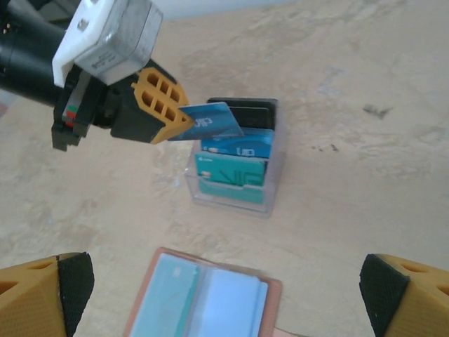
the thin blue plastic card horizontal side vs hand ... left
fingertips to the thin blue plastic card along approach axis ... 6.7 inches
